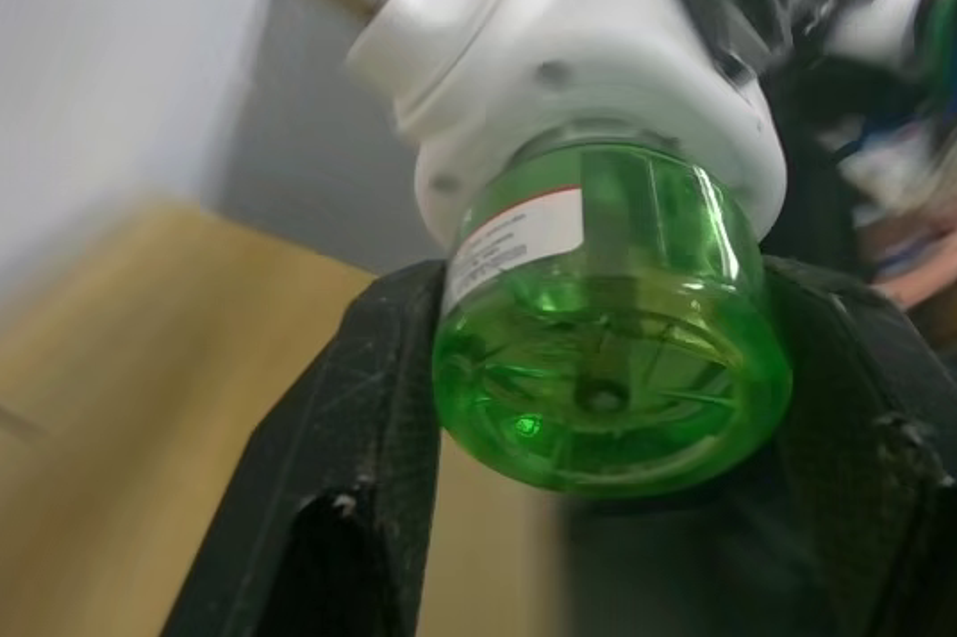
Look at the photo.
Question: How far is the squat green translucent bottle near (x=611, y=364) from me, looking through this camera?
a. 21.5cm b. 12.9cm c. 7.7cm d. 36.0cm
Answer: c

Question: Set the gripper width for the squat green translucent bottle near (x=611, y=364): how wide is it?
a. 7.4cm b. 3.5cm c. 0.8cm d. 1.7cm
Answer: b

